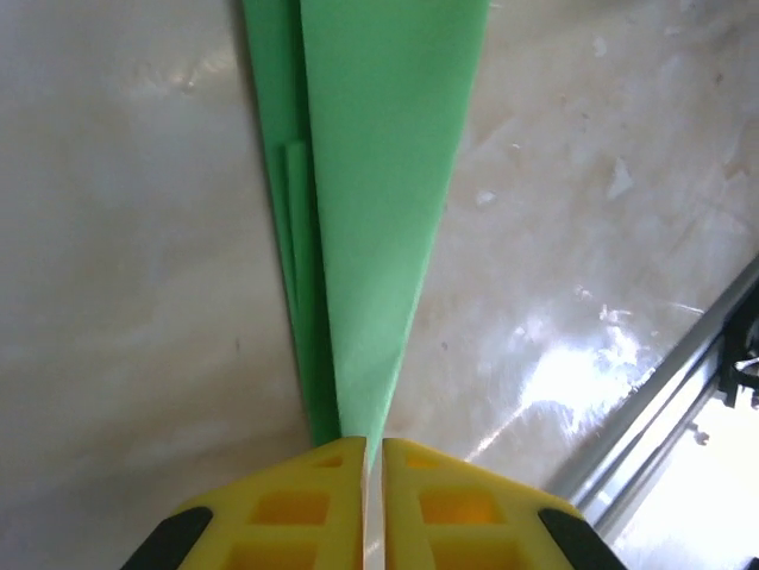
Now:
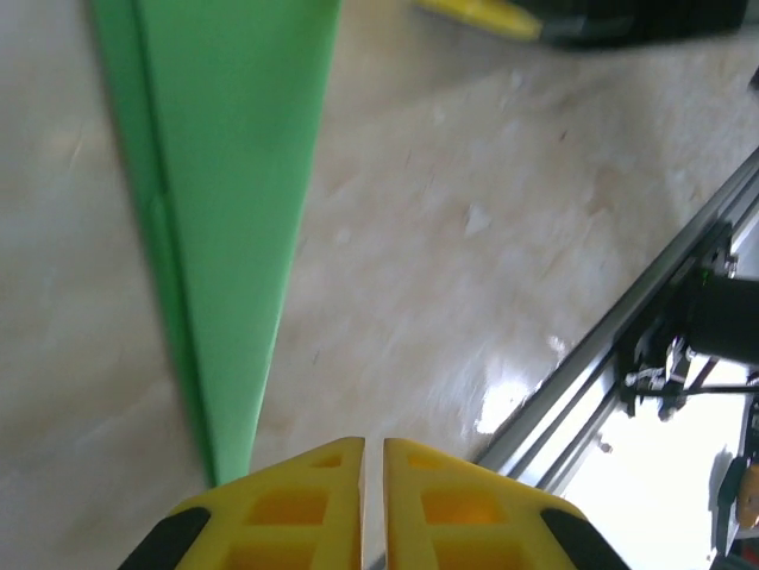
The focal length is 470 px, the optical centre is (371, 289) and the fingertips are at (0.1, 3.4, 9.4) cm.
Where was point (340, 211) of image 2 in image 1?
[486, 166]
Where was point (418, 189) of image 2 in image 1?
[568, 140]
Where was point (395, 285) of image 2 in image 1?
[531, 258]
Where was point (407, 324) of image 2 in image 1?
[537, 305]
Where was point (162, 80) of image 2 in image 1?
out of view
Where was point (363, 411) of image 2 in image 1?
[483, 405]
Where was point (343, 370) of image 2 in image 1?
[470, 359]
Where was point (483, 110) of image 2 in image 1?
[646, 41]
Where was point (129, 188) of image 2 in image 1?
[257, 130]
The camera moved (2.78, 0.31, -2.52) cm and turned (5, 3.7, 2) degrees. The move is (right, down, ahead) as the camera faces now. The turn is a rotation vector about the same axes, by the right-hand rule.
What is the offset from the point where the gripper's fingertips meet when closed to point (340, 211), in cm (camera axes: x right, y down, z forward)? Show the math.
Match in image 1: (486, 166)
Lens distortion: small
With the camera's turn undone = (486, 166) rotated by (-5, -3.7, -2) degrees = (449, 207)
Disparity in x = 449 - 340 = 109 px
Pixels from centre = 449 - 371 = 78 px
Depth = (focal length · move right - pixels from centre · move ahead) / disparity = (470 · 2.78 - 78 · (-2.52)) / 109 = (1306.6 - (-196.56)) / 109 = 1503.16 / 109 = 13.8 cm
Right of the camera = (x - centre x) · depth / focal length = (340 - 371) · 13.8 / 470 = -0.9 cm
Down from the camera = (y - centre y) · depth / focal length = (211 - 289) · 13.8 / 470 = -2.3 cm
Offset = (right, down, depth) - fingertips = (-0.9, -2.3, 13.8) - (0.1, 3.4, 9.4) = (-1.0, -5.7, 4.4) cm
If I closed now, would that point be between the fingertips? no
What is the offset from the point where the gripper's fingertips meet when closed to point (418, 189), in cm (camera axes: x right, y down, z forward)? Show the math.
Match in image 1: (568, 140)
Lens distortion: small
With the camera's turn undone = (568, 140) rotated by (-5, -3.7, -2) degrees = (525, 181)
Disparity in x = 525 - 418 = 107 px
Pixels from centre = 525 - 371 = 154 px
Depth = (focal length · move right - pixels from centre · move ahead) / disparity = (470 · 2.78 - 154 · (-2.52)) / 107 = (1306.6 - (-388.08)) / 107 = 1694.68 / 107 = 15.8 cm
Right of the camera = (x - centre x) · depth / focal length = (418 - 371) · 15.8 / 470 = 1.6 cm
Down from the camera = (y - centre y) · depth / focal length = (189 - 289) · 15.8 / 470 = -3.4 cm
Offset = (right, down, depth) - fingertips = (1.6, -3.4, 15.8) - (0.1, 3.4, 9.4) = (1.5, -6.8, 6.4) cm
If I closed now, would that point be between the fingertips? no
